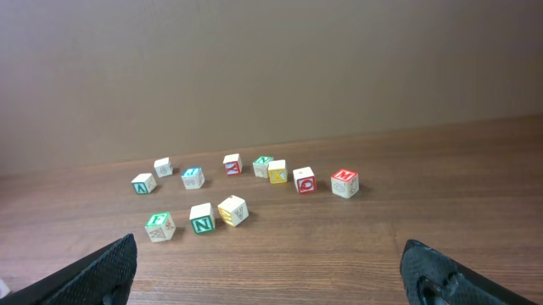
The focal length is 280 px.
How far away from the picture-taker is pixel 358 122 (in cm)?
59.9

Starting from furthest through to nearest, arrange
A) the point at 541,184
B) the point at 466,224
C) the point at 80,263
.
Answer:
the point at 541,184
the point at 466,224
the point at 80,263

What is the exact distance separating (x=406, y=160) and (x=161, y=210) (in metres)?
0.44

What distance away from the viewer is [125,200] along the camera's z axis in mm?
539

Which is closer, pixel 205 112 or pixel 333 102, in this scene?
pixel 333 102

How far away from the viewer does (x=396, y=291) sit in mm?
270

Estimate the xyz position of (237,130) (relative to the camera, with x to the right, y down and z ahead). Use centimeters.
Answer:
(-7.4, -4.8, 64.6)

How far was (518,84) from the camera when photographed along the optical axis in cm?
52.4

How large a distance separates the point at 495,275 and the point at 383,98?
38.2 centimetres

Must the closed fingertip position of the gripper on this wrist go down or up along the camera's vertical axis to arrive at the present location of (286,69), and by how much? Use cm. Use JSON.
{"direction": "up", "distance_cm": 20.4}

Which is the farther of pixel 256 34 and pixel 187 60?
pixel 187 60

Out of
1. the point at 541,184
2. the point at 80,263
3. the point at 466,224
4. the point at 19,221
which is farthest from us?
the point at 19,221

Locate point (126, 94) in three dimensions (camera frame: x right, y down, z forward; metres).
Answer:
(-0.332, -0.134, 0.640)

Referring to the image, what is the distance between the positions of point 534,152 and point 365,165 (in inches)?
10.09

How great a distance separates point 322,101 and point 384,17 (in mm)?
191

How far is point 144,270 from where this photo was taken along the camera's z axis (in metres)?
0.36

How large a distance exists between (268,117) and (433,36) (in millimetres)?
355

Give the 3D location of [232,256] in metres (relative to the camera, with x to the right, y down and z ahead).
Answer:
(-0.047, 0.135, 0.353)

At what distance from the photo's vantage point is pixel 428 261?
0.08 meters

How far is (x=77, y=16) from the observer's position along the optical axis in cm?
57.3

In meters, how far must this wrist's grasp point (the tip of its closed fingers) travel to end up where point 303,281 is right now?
0.23

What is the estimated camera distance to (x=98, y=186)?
0.61 meters

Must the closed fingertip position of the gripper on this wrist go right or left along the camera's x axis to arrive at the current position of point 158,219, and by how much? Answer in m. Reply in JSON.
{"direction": "left", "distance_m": 0.162}

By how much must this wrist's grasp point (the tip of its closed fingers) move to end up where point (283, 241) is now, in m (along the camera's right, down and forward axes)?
(0.020, 0.084, 0.265)

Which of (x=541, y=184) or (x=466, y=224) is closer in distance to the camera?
(x=466, y=224)

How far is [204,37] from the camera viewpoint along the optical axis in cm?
56.1

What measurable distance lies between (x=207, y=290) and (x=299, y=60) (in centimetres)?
44.2
